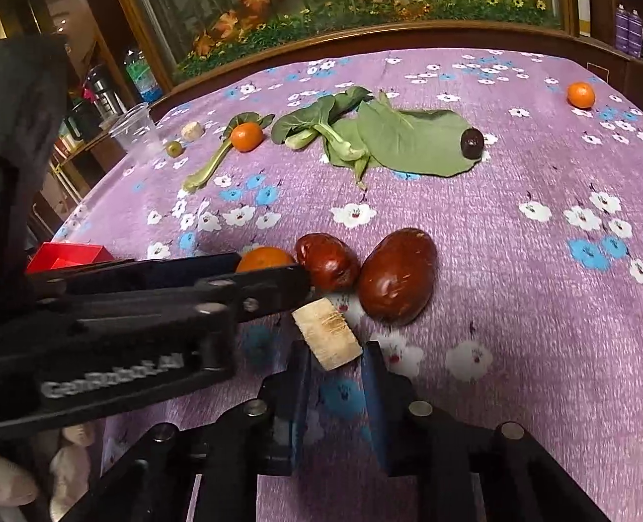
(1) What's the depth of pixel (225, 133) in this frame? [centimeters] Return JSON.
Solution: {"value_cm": 32.8}
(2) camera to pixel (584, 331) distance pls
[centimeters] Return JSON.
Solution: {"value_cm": 9.9}
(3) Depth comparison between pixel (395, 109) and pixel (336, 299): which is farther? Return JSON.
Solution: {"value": "pixel (395, 109)"}
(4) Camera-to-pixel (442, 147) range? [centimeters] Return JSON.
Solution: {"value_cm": 21.1}
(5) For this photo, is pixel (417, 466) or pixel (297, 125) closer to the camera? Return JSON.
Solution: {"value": "pixel (417, 466)"}
